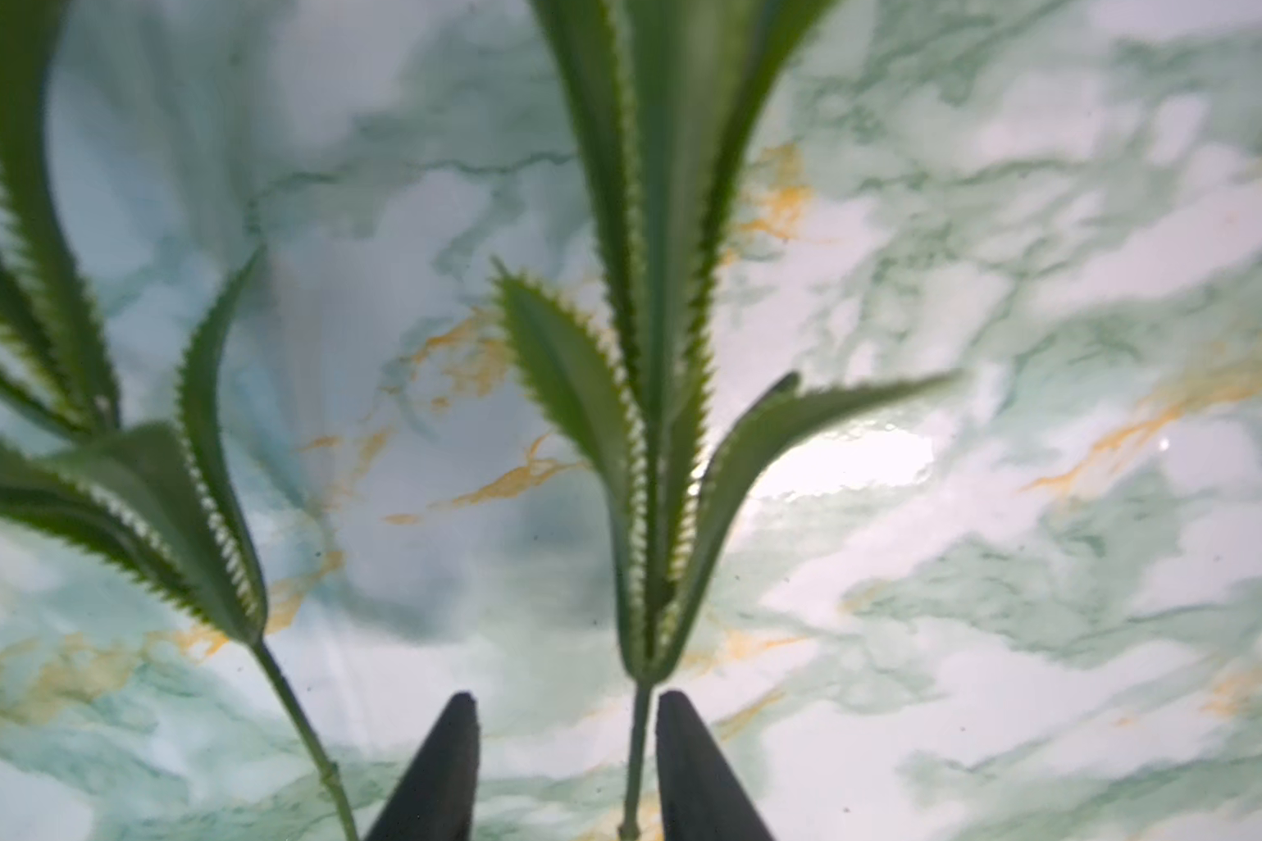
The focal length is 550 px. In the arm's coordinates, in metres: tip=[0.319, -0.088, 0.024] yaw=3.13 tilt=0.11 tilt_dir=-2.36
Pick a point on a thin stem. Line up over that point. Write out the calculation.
Thin stem: at (633, 766)
Going straight down, the gripper lands at: (551, 651)
Offset right in the picture: about 0.017 m
Offset up in the picture: about -0.035 m
Picture right, in the arm's axes = (cos(yaw), sin(yaw)) = (cos(3.13), sin(3.13)) = (-1.000, 0.012)
Picture up, in the arm's axes = (-sin(yaw), cos(yaw)) = (-0.012, -1.000)
Move = offset right * picture right + offset up * picture up = 0.017 * (-1.000, 0.012) + (-0.035) * (-0.012, -1.000) = (-0.017, 0.035) m
Goal = tip + move = (0.319, -0.088) + (-0.017, 0.035) = (0.302, -0.053) m
Length of the move = sqrt((-0.017)^2 + 0.035^2) = 0.039 m
Lined up already (within 0.02 m)? 0.039 >= 0.02, so no
